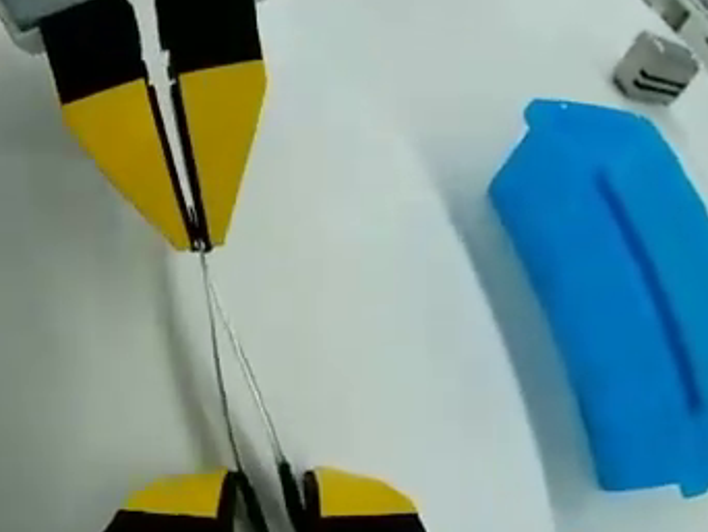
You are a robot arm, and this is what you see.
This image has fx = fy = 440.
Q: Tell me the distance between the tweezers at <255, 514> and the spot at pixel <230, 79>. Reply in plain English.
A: 12.1 centimetres or so.
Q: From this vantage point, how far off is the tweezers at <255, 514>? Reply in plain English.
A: I'd say 11.5 centimetres.
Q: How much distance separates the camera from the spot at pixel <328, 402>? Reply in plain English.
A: Roughly 13.8 centimetres from the viewpoint.
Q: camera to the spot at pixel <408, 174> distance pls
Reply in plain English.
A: Somewhere near 19.4 centimetres.
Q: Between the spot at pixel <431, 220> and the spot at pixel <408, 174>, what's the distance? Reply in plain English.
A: Roughly 2.5 centimetres in a straight line.
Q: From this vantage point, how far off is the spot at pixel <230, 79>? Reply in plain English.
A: Estimated at 9.0 centimetres.
